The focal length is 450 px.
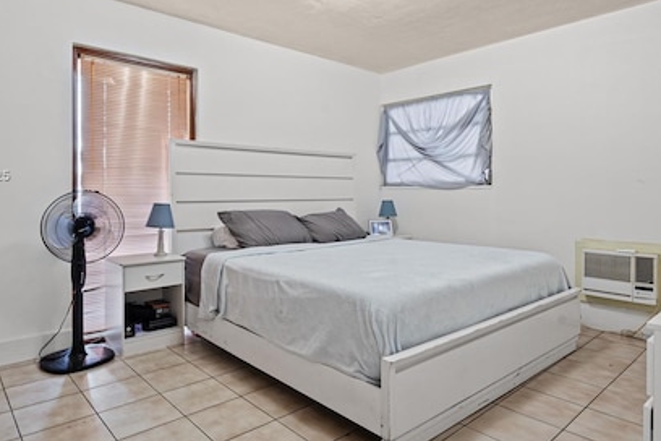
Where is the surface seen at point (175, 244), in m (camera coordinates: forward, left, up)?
(3.67, 1.25, -0.18)

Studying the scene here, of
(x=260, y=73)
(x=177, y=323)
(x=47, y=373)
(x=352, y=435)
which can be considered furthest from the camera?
(x=260, y=73)

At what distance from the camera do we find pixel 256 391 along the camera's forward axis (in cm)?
264

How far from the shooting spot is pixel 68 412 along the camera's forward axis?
7.73 feet

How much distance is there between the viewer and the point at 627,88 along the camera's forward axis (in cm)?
342

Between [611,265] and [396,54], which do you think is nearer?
[611,265]

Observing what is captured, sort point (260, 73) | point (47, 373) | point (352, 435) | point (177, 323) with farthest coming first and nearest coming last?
point (260, 73)
point (177, 323)
point (47, 373)
point (352, 435)

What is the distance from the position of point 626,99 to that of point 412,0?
1805 mm

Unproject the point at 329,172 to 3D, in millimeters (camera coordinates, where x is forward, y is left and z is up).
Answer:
(4750, 13, 519)

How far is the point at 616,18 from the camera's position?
342 cm

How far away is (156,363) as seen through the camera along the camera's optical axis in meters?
3.00

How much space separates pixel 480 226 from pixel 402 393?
280 cm

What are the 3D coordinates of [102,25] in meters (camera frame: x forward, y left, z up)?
(3.21, 1.70, 1.46)

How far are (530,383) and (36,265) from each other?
3.20 meters

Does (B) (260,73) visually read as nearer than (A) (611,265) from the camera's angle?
No

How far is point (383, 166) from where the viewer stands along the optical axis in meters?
5.35

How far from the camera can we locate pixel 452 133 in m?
4.55

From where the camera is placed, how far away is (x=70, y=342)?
324 cm

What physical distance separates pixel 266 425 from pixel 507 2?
321 cm

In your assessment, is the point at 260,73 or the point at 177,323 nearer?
the point at 177,323

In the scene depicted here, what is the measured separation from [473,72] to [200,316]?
3363mm

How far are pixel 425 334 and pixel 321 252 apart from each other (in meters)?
1.35

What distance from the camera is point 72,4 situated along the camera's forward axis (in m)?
3.06
